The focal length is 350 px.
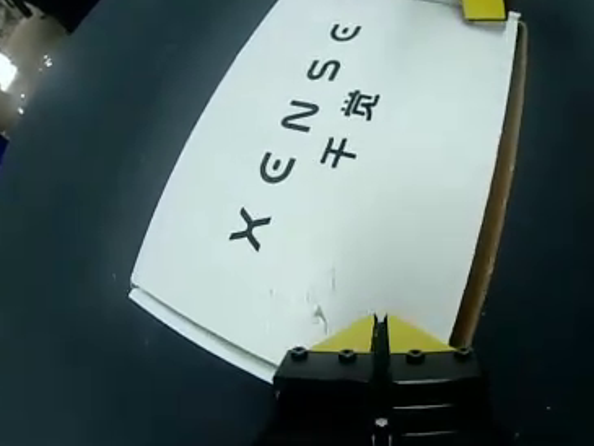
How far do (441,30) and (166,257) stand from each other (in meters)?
0.191

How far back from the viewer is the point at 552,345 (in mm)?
119

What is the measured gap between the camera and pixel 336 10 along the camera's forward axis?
18.3cm

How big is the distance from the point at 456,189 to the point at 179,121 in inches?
7.60

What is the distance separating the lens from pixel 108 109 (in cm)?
27.4

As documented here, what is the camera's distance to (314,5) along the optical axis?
0.191 metres

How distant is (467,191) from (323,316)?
0.079 meters

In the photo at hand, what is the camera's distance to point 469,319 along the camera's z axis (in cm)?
13.7

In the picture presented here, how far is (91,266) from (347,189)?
0.202m

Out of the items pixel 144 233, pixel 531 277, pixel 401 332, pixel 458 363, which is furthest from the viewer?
pixel 144 233

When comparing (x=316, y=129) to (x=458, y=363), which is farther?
(x=316, y=129)

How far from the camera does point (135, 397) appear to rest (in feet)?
0.604

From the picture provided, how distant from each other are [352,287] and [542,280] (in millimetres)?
91

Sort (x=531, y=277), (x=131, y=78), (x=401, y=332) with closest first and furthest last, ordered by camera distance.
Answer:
(x=401, y=332), (x=531, y=277), (x=131, y=78)

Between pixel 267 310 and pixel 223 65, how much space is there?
0.183m

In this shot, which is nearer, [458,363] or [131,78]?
[458,363]

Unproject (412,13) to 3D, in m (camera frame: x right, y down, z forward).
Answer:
(0.061, -0.122, 0.164)

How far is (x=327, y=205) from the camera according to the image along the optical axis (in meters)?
0.148

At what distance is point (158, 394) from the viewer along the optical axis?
0.589 ft

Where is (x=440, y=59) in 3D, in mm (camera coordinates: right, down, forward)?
(69, -83, 147)

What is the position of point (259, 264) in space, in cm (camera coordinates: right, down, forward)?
(-1.7, 1.8, 15.3)

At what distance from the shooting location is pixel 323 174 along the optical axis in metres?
0.152

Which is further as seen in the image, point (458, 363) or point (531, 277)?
point (531, 277)
